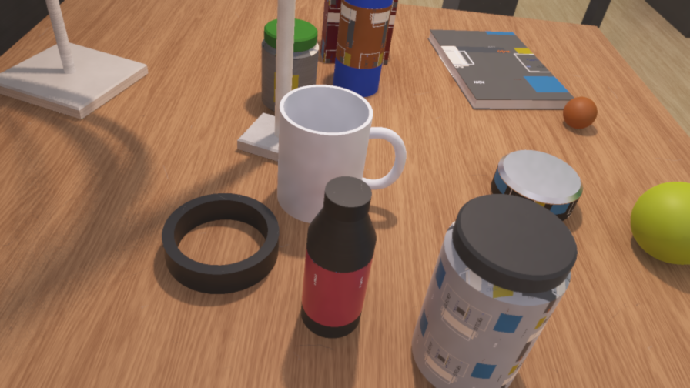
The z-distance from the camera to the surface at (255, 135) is 561 mm.
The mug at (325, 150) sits 435 mm from the camera.
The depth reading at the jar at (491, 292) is 298 mm.
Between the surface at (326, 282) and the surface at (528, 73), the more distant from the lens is the surface at (528, 73).
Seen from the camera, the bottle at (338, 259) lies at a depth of 341 mm.
